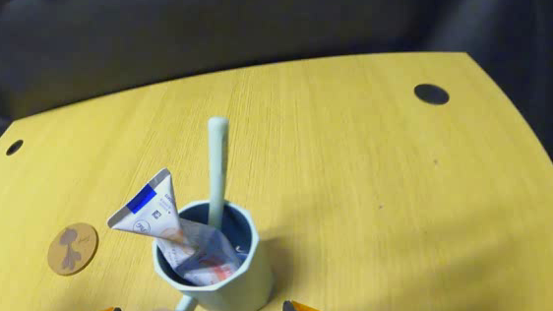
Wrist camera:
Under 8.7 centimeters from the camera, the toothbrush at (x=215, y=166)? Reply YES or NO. NO
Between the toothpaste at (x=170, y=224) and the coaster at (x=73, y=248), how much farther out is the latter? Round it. 15 centimeters
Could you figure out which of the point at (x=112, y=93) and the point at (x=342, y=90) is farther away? The point at (x=112, y=93)
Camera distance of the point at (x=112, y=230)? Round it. 34 centimeters
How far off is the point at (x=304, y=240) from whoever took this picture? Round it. 30 centimeters
